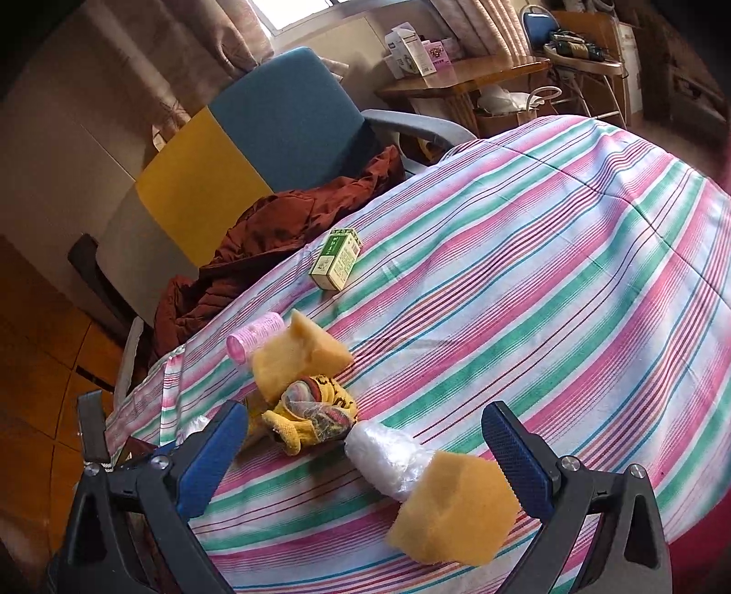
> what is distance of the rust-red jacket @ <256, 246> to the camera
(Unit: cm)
49.2 centimetres.
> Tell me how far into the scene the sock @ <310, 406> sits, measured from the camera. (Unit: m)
0.191 metres.
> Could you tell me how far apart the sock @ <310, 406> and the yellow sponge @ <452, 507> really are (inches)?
4.7 inches.
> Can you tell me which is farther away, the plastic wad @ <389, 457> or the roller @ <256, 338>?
The roller.
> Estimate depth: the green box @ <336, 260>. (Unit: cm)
29.9 centimetres.
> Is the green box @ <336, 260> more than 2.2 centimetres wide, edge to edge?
Yes.
